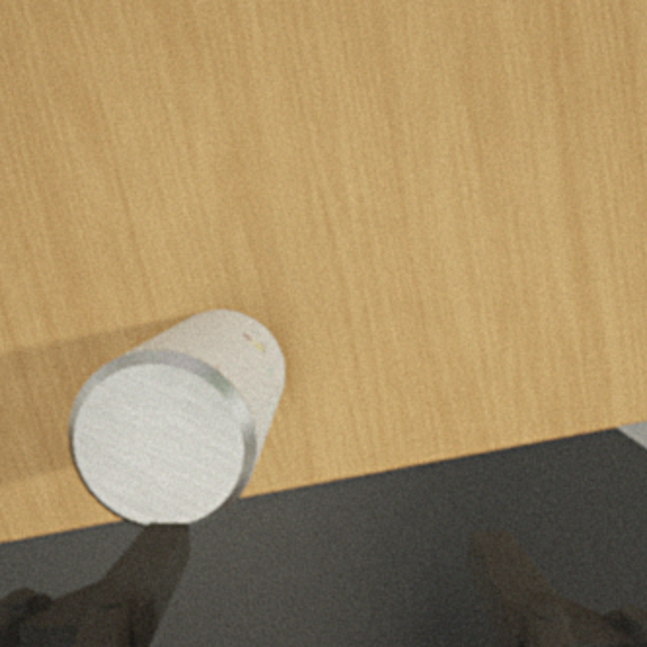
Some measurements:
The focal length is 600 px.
Query: What's the depth to the spot at <182, 156>?
(A) 119.1 cm
(B) 60.6 cm
(C) 30.8 cm
Result: C
Query: Give me the range from the camera to the spot at <548, 221>.
(A) 57.3 cm
(B) 30.8 cm
Result: B
Query: Depth to the spot at <215, 638>, please.
(A) 263.9 cm
(B) 134.2 cm
Result: B
Query: Camera-to-can @ <178, 419> range?
(A) 20.0 cm
(B) 6.7 cm
(C) 11.6 cm
(D) 3.8 cm
Result: A
Query: The spot at <560, 330> — depth?
(A) 21.2 cm
(B) 31.6 cm
(C) 46.9 cm
Result: B
